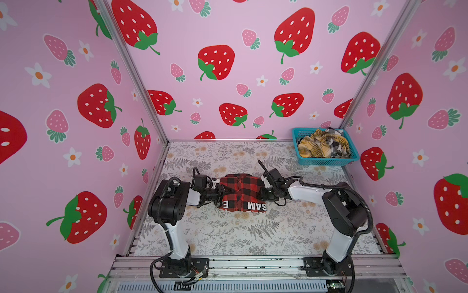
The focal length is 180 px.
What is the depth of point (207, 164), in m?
1.11
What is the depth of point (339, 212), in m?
0.49
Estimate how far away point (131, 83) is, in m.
0.91
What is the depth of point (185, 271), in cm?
68.5
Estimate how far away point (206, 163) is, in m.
1.11
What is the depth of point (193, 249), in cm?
80.5
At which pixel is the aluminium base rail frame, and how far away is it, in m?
(121, 274), 0.744 m
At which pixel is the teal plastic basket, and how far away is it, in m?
(314, 147), 1.058 m
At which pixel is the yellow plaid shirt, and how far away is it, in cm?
(316, 145), 105.9 cm
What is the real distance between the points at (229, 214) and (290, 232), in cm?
30.9
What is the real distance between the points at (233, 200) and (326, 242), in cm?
47.4
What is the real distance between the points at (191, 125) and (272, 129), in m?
0.54
